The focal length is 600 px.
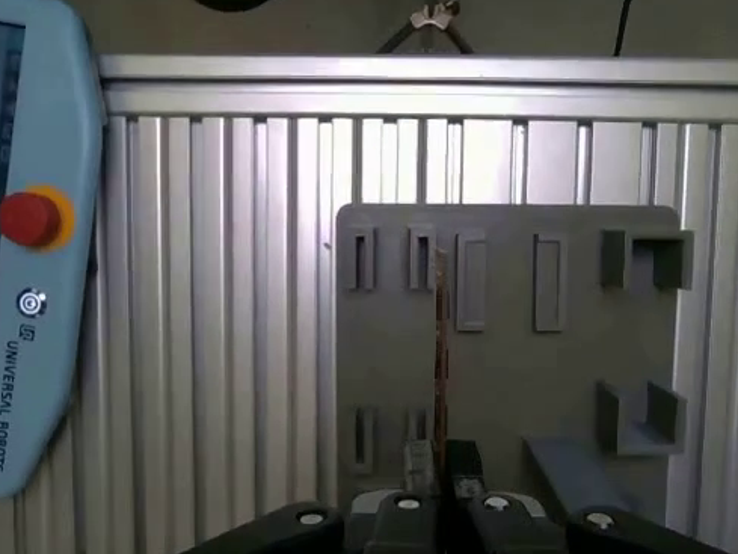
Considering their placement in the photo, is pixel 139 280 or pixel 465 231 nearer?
pixel 465 231

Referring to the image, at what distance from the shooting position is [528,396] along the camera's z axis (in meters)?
0.361

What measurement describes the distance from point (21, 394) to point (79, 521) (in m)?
0.101

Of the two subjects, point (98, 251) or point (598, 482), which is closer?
point (598, 482)

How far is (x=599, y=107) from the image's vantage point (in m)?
0.352

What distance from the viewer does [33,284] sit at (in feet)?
1.125

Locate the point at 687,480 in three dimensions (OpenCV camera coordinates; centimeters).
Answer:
(20.1, 12.9, 36.7)

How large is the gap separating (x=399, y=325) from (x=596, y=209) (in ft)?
0.449

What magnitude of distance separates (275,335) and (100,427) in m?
0.128

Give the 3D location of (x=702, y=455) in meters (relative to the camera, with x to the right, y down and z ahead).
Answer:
(0.210, 0.112, 0.365)

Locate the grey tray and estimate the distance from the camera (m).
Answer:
[569, 363], 0.358 m

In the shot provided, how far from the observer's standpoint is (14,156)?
34.0cm

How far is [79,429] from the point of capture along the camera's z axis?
0.386 metres

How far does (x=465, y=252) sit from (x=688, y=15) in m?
1.075

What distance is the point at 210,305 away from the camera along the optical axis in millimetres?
373

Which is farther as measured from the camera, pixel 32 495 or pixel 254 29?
pixel 254 29

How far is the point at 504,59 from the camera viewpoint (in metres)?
0.352

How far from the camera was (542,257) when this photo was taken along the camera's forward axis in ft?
1.139
